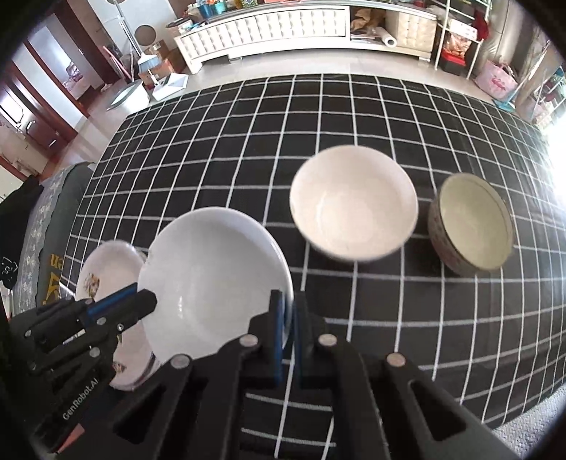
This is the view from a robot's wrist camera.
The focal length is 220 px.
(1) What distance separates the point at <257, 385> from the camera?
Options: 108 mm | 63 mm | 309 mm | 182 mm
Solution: 63 mm
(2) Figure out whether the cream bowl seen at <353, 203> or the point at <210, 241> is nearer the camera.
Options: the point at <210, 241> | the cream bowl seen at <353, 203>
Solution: the point at <210, 241>
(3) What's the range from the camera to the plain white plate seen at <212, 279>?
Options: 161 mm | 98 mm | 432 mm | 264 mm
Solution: 161 mm
